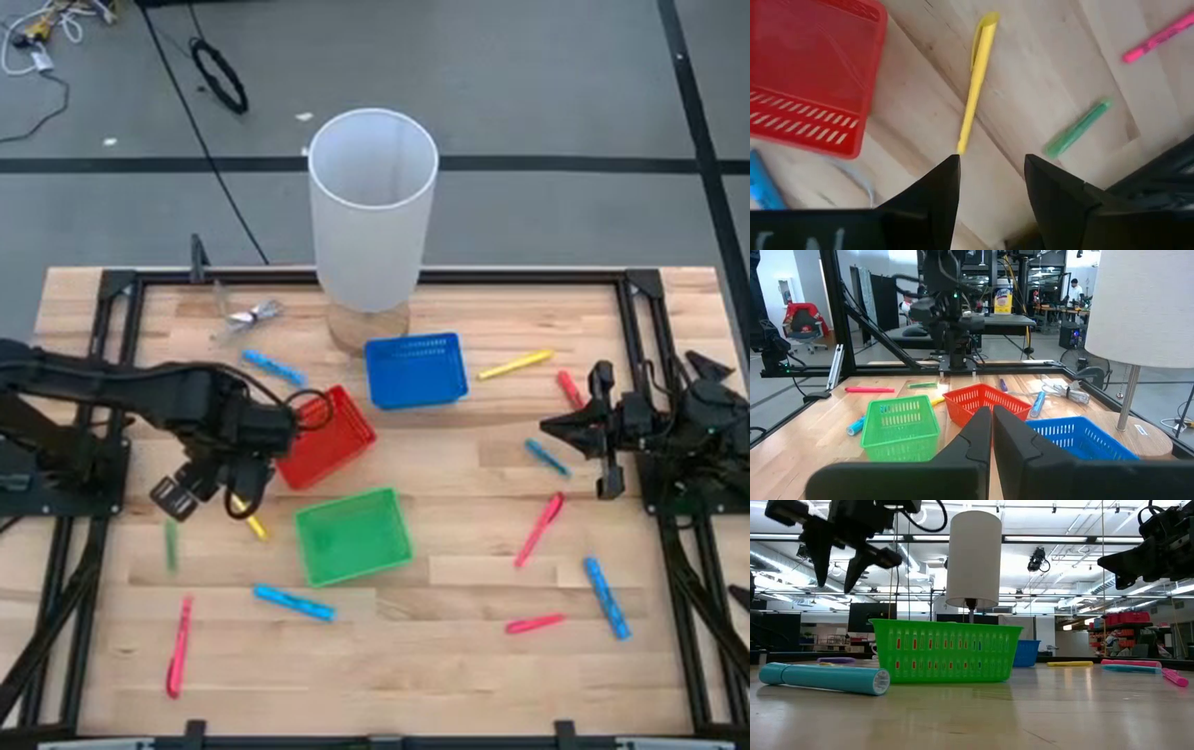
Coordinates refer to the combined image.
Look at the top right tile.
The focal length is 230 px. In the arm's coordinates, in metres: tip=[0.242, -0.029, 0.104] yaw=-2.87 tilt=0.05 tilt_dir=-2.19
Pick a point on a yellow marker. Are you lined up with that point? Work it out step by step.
Yellow marker: at (975, 79)
Spot straight below the gripper: (979, 108)
Error right in the picture ≈ -0.004 m
Error up in the picture ≈ 0.029 m
Picture right, in the arm's axes = (cos(yaw), sin(yaw)) = (cos(-2.87), sin(-2.87)) = (-0.963, -0.268)
Picture up, in the arm's axes = (-sin(yaw), cos(yaw)) = (0.268, -0.963)
Move = error right × picture right + error up × picture up = -0.004 × (-0.963, -0.268) + 0.029 × (0.268, -0.963) = (0.012, -0.027) m
New position = tip + move = (0.242, -0.029) + (0.012, -0.027) = (0.254, -0.056) m
Distance to move = √(0.012² + (-0.027)²) = 0.030 m
Lined up (within 0.02 m)? 0.030 ≥ 0.02, so no
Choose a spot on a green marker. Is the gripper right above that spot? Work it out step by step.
Green marker: at (1077, 128)
Spot straight below the gripper: (979, 108)
Error right in the picture ≈ 0.106 m
Error up in the picture ≈ -0.024 m
Picture right, in the arm's axes = (cos(yaw), sin(yaw)) = (cos(-2.87), sin(-2.87)) = (-0.963, -0.268)
Picture up, in the arm's axes = (-sin(yaw), cos(yaw)) = (0.268, -0.963)
Move = error right × picture right + error up × picture up = 0.106 × (-0.963, -0.268) + (-0.024) × (0.268, -0.963) = (-0.109, -0.005) m
New position = tip + move = (0.242, -0.029) + (-0.109, -0.005) = (0.133, -0.034) m
Distance to move = √((-0.109)² + (-0.005)²) = 0.109 m
Lined up (within 0.02 m)? 0.109 ≥ 0.02, so no
